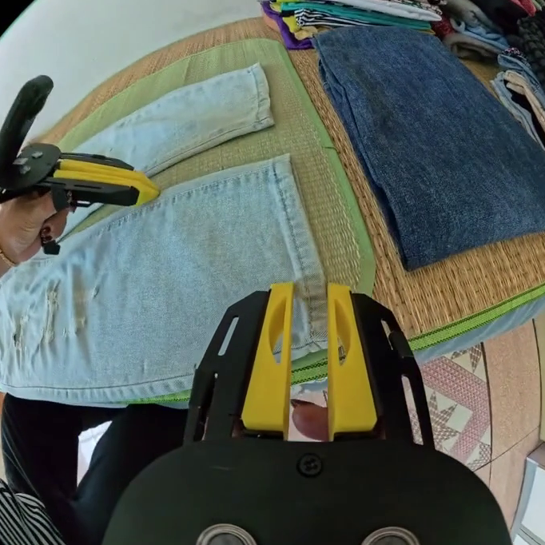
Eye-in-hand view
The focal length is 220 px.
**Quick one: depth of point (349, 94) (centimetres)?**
19.6 cm

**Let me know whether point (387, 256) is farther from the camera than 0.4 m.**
no

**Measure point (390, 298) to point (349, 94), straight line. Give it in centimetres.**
22.5 cm

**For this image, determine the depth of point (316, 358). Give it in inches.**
6.8 in

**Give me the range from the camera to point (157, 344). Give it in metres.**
0.204 m

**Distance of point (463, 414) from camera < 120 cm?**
yes

